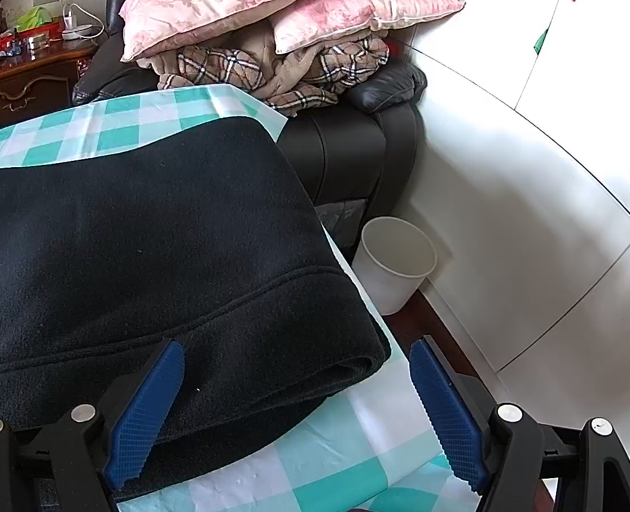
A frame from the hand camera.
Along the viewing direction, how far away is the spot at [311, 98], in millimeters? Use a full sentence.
The spot at [311, 98] appears at a camera distance of 744 mm.
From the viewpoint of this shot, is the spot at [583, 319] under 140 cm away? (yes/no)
yes
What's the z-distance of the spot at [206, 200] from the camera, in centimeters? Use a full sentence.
The distance between the lens and the spot at [206, 200] is 20.7 cm.
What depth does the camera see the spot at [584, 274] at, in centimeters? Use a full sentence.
The spot at [584, 274] sits 58.8 cm from the camera.
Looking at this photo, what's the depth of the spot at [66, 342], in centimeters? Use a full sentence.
In this image, the depth of the spot at [66, 342] is roughly 12.8 cm.
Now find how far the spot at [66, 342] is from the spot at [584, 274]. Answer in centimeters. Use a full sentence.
The estimated distance from the spot at [66, 342] to the spot at [584, 274] is 83.8 cm.
